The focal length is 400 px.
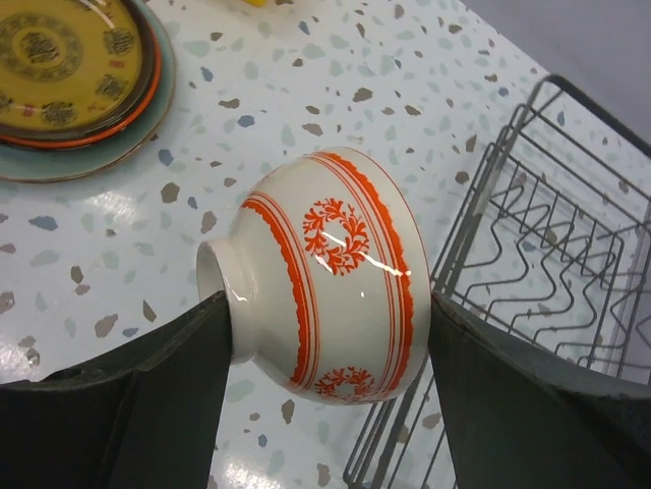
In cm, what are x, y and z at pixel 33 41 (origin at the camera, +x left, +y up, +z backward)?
(22.2, 15.5, -29.2)

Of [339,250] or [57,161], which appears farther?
[57,161]

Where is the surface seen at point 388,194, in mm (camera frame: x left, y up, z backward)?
(-19, 20, -140)

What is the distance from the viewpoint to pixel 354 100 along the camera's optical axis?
417 mm

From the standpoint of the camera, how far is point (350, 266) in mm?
129

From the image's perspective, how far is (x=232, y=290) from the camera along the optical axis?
13.3 centimetres

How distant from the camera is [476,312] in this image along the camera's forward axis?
41.7 centimetres

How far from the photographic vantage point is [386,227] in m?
0.13

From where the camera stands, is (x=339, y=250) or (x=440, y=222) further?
(x=440, y=222)

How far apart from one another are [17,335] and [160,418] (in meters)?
0.29

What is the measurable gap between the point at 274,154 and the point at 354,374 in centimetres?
28.7

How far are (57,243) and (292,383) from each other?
0.27 metres

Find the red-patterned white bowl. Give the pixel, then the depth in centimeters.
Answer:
(326, 275), 12.9 centimeters

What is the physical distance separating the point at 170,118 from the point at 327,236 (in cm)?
28.9

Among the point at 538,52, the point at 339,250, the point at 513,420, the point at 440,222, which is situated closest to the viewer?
the point at 513,420

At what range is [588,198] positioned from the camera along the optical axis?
49.5 centimetres

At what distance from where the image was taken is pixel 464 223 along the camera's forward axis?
43.0 centimetres

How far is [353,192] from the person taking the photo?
0.14m
